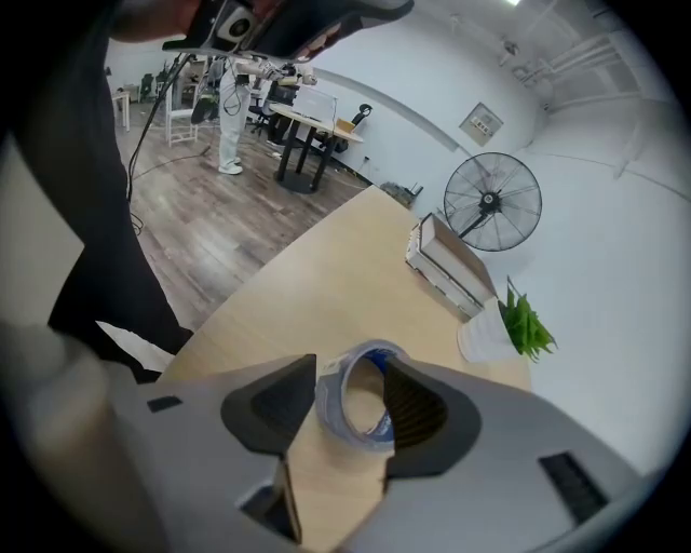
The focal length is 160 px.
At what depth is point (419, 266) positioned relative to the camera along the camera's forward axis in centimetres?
32.8

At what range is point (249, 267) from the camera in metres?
0.92

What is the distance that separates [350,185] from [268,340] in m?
2.56

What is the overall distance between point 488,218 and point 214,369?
1.61 metres

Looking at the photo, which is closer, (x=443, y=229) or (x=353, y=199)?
(x=443, y=229)

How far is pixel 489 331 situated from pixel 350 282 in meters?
0.24

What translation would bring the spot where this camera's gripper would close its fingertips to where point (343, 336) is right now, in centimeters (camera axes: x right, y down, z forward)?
(0.2, 1.8, 8.1)

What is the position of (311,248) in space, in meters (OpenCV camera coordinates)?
(-0.054, -0.040, 0.237)

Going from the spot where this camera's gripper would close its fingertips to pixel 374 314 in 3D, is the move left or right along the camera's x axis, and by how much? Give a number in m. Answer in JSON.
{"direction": "right", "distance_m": 0.044}

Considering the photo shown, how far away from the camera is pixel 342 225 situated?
1.003ft

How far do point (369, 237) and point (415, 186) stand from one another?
103.93 inches

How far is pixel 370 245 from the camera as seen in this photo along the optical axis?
311 mm

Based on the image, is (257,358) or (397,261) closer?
(257,358)

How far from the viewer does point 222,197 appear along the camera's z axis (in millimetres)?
1078

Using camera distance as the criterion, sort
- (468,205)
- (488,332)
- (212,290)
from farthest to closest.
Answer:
(468,205) → (212,290) → (488,332)

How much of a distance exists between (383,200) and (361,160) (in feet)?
8.51

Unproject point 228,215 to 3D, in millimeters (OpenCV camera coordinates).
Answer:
(-894, -455, 1021)

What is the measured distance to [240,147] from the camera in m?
1.60

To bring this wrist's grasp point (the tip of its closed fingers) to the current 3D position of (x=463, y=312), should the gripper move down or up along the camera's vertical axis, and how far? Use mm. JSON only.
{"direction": "down", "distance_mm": 36}

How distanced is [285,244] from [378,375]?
112.7 centimetres

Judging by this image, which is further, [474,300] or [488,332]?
[474,300]

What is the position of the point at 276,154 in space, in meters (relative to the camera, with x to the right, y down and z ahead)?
(-0.987, -1.686, 1.859)

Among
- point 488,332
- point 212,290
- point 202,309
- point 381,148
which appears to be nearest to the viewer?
point 488,332

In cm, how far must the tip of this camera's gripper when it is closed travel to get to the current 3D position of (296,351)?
7.0

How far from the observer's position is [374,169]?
8.035ft

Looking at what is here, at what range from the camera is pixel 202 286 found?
0.72 m

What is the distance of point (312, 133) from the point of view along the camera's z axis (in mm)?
1367
